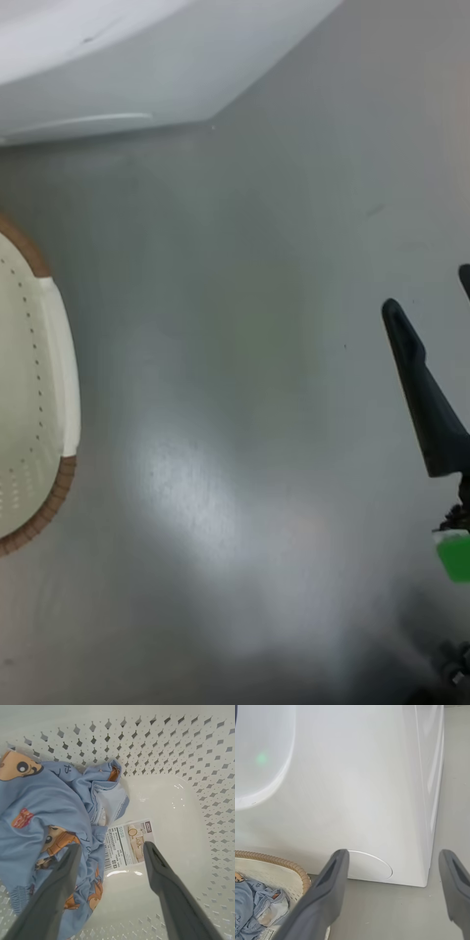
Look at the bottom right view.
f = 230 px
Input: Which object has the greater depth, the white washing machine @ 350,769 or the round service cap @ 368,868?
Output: The round service cap.
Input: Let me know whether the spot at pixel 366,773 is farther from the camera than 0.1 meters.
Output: Yes.
